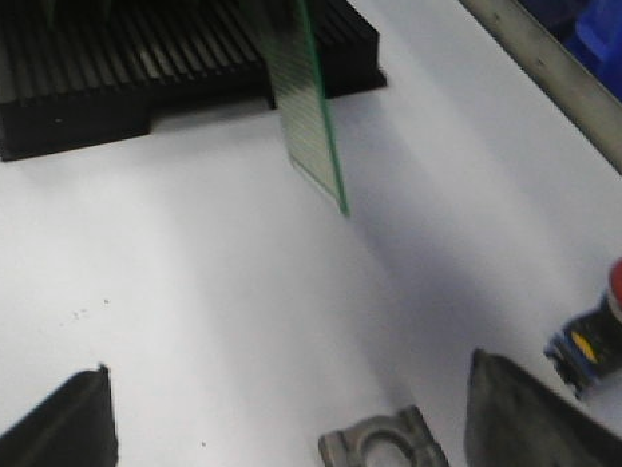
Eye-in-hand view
Input: depth from camera for pixel x=84, y=424
I need it in m.
Output: 0.099 metres.
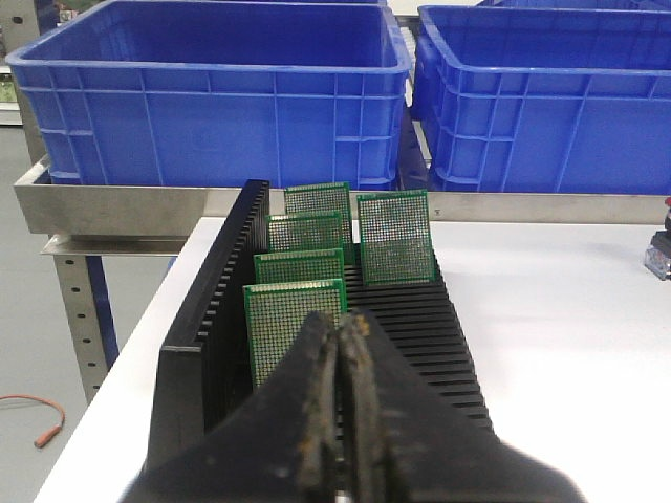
Input: depth from camera for pixel x=99, y=479
I need it in m.
Output: 0.299 metres.
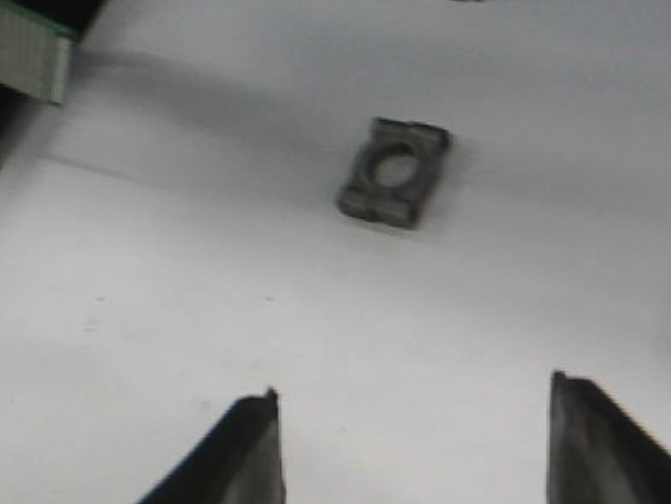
Input: depth from camera for pixel x=463, y=424
I need it in m.
Output: 0.327 metres.
